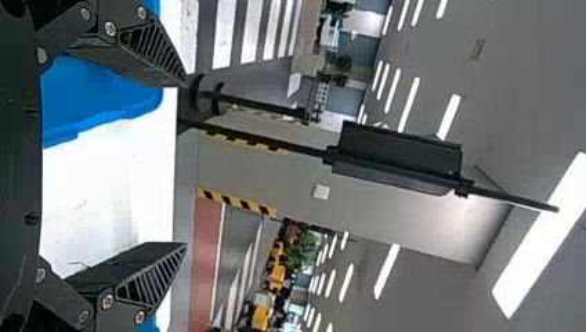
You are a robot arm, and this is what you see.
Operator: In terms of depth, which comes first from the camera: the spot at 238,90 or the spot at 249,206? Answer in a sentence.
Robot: Comparing the spot at 238,90 and the spot at 249,206, the smaller distance from the camera belongs to the spot at 249,206.
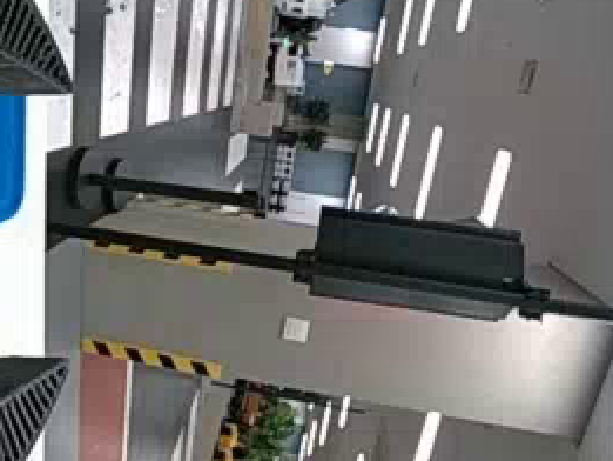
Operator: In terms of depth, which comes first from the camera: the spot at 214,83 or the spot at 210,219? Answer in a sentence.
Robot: Comparing the spot at 214,83 and the spot at 210,219, the smaller distance from the camera belongs to the spot at 210,219.
